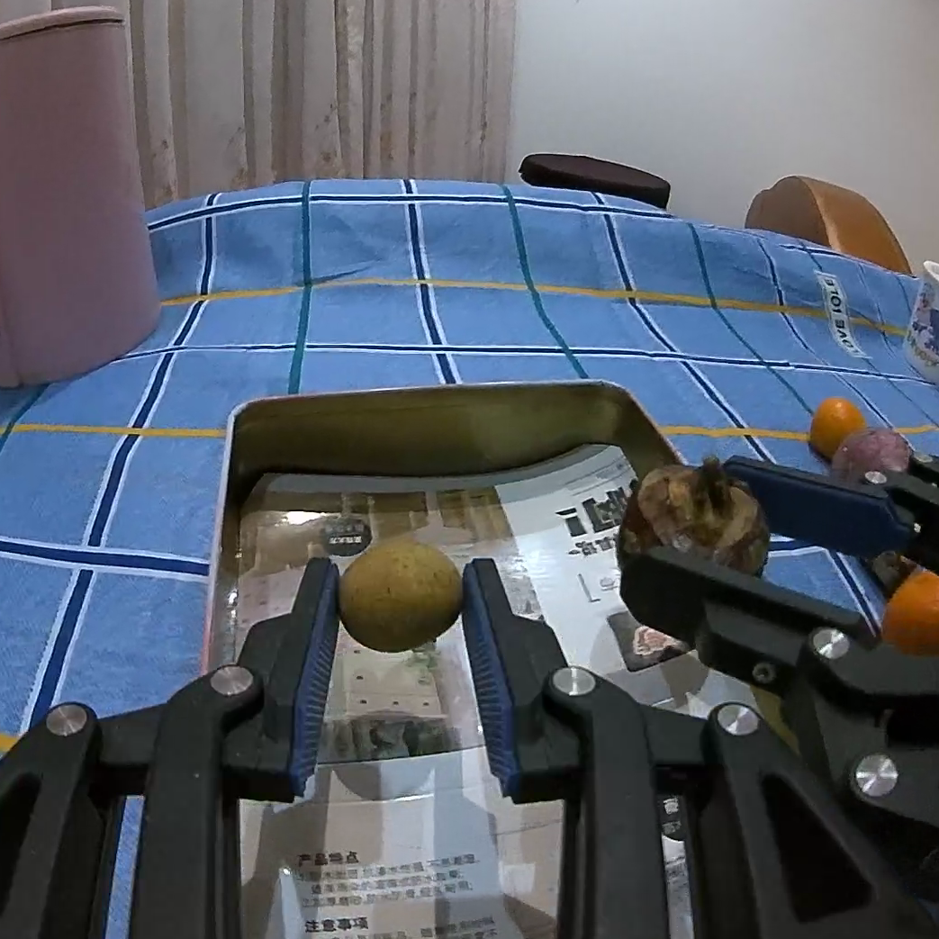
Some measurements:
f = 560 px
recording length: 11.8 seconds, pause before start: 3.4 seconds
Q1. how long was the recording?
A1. the recording was 11.8 seconds long.

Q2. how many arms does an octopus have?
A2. an octopus has eight arms.

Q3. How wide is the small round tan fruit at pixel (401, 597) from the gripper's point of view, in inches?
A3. 1.0 in

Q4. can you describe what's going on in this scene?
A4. a black gripper with blue pads is holding a small round yellowish-brown item above a rectangular tray lined with printed material. another gripper on the right holds a brown, rough-looking round item, and a few orange items sit nearby on the cloth. a tall pink container stands on the left, with curtains and a pale wall behind.

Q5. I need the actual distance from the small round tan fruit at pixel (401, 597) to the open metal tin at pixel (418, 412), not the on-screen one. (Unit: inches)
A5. 4.1 in

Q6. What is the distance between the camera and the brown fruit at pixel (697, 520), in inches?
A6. 4.2 in

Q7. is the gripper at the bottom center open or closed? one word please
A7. closed

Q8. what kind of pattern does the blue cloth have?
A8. a plaid of crossing lines

